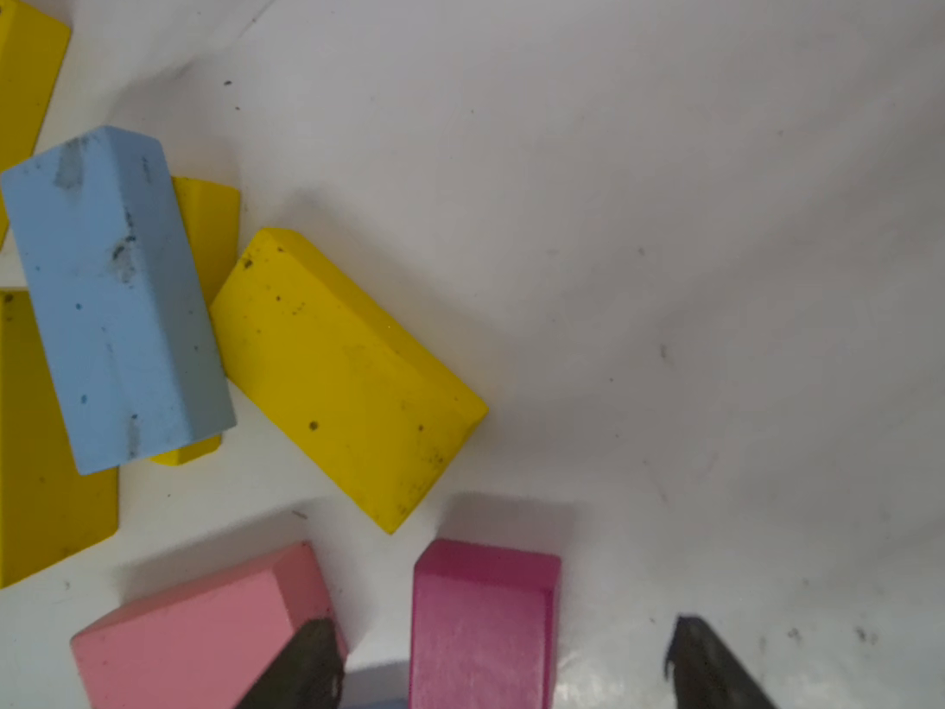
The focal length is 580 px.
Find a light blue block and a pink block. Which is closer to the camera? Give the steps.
Light blue block: at (123, 321), depth ≈ 11.4 cm
Pink block: at (169, 660), depth ≈ 13.5 cm
Depths: 11.4 < 13.5
Closer: light blue block
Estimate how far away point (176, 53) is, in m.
0.14
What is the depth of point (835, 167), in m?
0.11
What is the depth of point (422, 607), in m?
0.12
